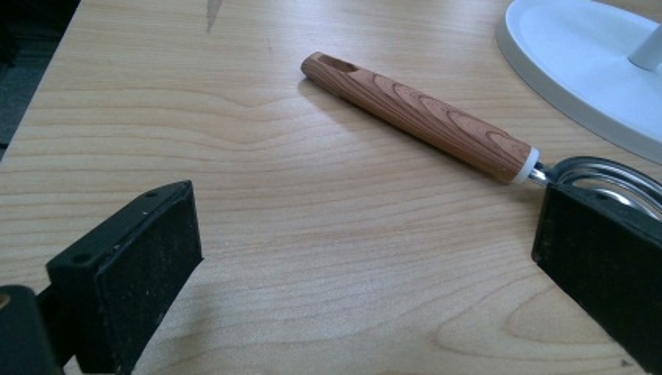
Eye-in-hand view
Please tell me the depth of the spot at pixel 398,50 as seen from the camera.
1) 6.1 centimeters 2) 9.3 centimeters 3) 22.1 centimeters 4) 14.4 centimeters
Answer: 3)
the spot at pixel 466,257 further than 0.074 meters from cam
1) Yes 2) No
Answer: 1)
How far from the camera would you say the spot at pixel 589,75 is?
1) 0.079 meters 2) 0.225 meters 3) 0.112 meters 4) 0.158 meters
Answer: 2)
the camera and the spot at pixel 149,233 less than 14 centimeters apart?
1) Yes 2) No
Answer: 1)
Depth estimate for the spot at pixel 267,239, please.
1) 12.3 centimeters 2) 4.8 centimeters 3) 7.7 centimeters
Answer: 1)
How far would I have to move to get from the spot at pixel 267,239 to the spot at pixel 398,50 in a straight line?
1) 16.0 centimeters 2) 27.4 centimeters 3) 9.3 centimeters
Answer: 1)
